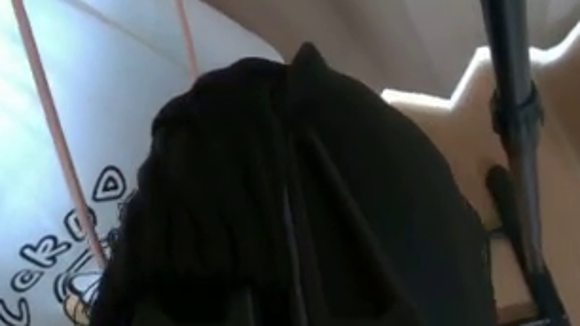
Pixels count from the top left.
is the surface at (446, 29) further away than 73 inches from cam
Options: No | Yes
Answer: No
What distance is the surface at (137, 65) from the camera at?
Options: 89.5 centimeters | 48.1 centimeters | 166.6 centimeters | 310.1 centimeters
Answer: 48.1 centimeters
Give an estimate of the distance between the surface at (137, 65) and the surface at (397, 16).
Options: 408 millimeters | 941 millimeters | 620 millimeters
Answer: 620 millimeters
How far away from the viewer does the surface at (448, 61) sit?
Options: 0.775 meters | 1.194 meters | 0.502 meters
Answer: 1.194 meters
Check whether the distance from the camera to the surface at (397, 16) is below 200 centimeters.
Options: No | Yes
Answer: Yes
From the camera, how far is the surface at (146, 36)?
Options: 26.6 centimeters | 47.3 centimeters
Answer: 47.3 centimeters
